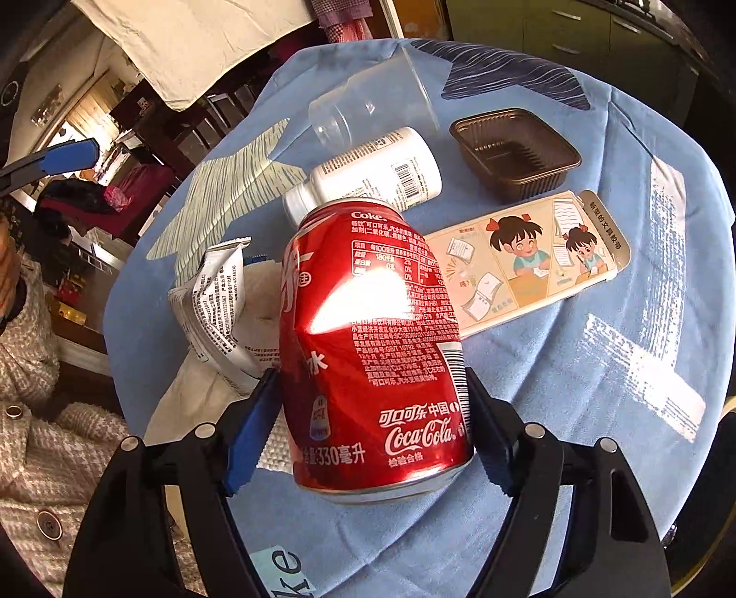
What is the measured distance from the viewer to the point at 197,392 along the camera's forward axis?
13.5 centimetres

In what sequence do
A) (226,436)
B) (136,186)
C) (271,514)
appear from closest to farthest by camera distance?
(226,436) < (271,514) < (136,186)

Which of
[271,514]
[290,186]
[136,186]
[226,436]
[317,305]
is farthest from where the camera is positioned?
[136,186]

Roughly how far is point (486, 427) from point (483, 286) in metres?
0.064

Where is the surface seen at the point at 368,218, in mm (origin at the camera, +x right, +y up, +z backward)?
(1, 34, -111)

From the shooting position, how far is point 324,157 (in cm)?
21.3

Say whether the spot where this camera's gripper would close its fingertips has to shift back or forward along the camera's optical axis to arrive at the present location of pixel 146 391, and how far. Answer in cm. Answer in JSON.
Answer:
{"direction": "forward", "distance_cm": 5.5}

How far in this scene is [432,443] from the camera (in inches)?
3.09

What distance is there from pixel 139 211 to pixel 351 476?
1.565 metres

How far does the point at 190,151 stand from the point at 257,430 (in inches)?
78.93

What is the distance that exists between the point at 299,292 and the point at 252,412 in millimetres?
46

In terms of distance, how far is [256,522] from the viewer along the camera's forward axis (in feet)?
0.397

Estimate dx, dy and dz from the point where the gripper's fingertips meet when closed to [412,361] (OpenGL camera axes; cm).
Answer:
(1.4, 1.8, 3.9)

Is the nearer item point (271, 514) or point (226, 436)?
point (226, 436)

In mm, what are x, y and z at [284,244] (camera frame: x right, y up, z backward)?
(-56, 40, -186)

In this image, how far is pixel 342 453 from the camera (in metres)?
0.078

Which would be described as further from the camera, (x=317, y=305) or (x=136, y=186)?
(x=136, y=186)

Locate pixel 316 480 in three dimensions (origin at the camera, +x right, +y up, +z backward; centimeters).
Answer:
(-1.6, -5.8, -8.0)

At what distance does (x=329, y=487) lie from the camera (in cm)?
7.7

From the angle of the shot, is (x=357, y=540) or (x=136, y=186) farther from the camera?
(x=136, y=186)

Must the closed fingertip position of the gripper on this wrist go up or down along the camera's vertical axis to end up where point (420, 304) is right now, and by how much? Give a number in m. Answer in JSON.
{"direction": "up", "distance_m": 0.036}

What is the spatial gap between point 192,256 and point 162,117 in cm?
143.5

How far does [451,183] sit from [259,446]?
6.87 inches

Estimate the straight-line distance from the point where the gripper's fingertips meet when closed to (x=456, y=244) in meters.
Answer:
0.078

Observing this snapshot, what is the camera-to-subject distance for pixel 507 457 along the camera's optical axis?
65mm

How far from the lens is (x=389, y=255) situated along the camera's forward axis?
0.346 feet

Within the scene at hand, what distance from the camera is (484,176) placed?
14.2cm
